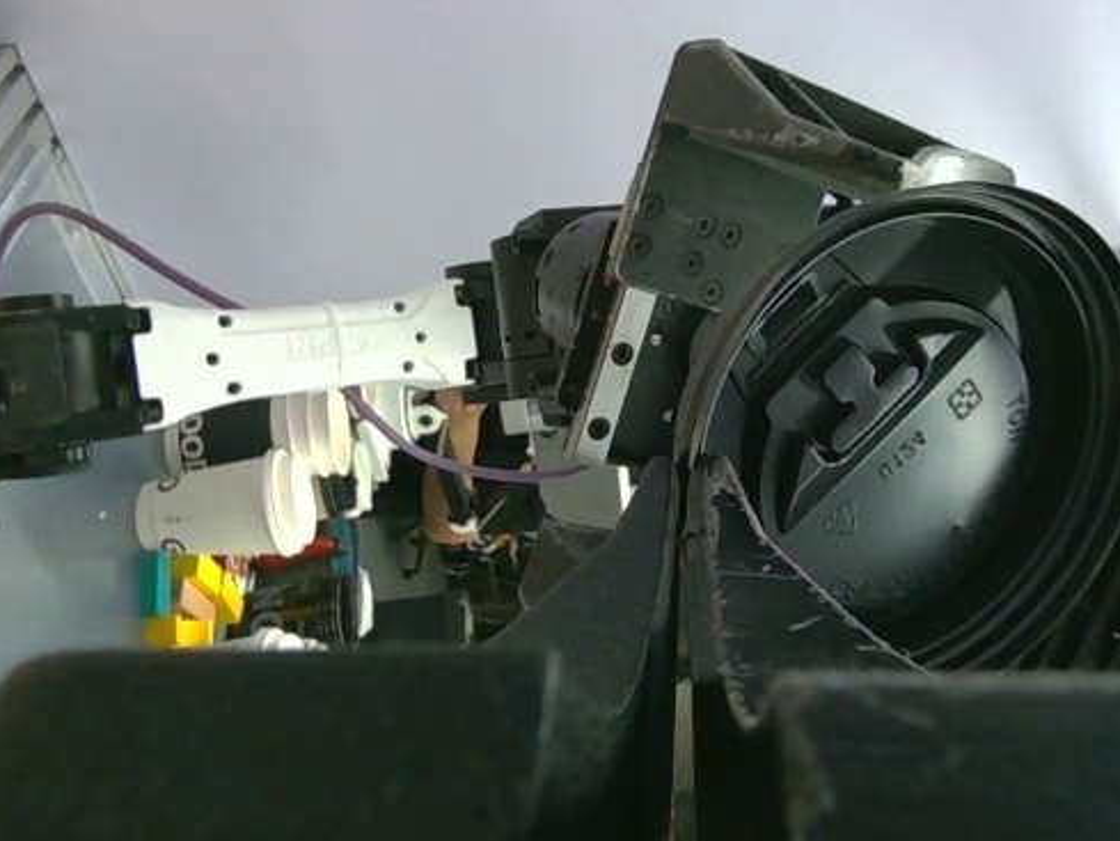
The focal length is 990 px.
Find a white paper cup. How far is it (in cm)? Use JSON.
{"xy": [237, 507], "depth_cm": 80.0}
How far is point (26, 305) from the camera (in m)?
0.473
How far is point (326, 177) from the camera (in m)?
0.806
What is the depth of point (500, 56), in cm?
75.7
